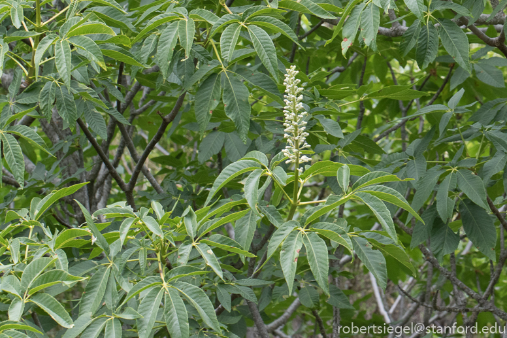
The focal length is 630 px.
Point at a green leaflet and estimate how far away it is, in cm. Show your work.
Position in the image: (236, 104)
Endpoints: (228, 74), (245, 142)
Span in pixels = √((245 - 228)² + (142 - 74)²) = 70 px
Actual span ≈ 11.5 cm
Distance = focal length · actual span / span in pixels = 630 · 11.5 / 70 = 103.5 cm
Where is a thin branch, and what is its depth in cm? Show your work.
Position in the image: (156, 138)
Endpoints: (129, 186), (185, 91)
Span in pixels = √((185 - 129)² + (186 - 91)²) = 110 px
Actual span ≈ 21.5 cm
Distance = focal length · actual span / span in pixels = 630 · 21.5 / 110 = 123.1 cm
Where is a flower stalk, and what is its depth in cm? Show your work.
Position in the image: (294, 130)
Endpoints: (291, 219), (292, 66)
Span in pixels = √((292 - 291)² + (219 - 66)²) = 153 px
Actual span ≈ 21.4 cm
Distance = focal length · actual span / span in pixels = 630 · 21.4 / 153 = 88.1 cm
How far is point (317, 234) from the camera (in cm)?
84.8
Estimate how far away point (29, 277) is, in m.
0.843
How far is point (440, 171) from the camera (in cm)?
112.1
